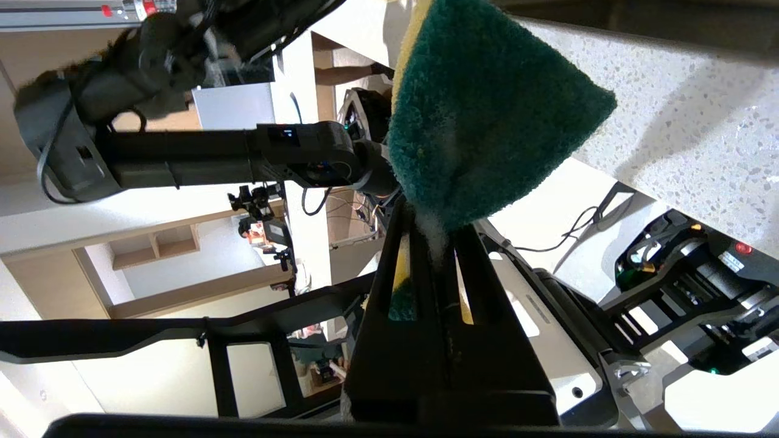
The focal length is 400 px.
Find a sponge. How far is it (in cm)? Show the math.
Location: (499, 108)
Endpoints: (395, 171), (536, 38)
Apparent size = √((536 - 395)² + (171 - 38)²) = 194 px
Real size ≈ 4.5 cm
Distance from the camera = focal length · real size / apparent size = 400 · 4.5 / 194 = 9.3 cm
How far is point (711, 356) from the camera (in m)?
0.89
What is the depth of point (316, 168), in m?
0.56
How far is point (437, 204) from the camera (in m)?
0.10
